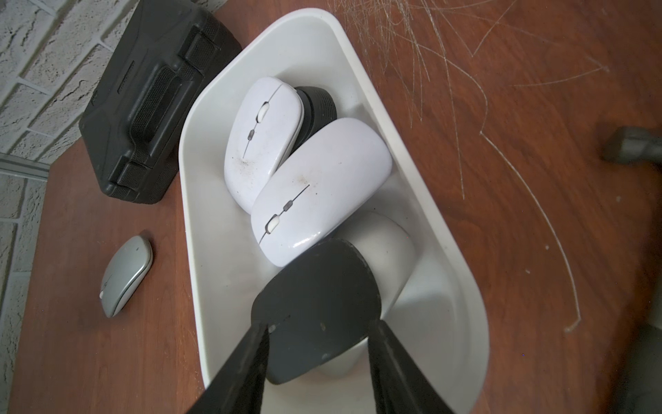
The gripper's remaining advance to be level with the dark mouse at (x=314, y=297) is 3.2 centimeters.
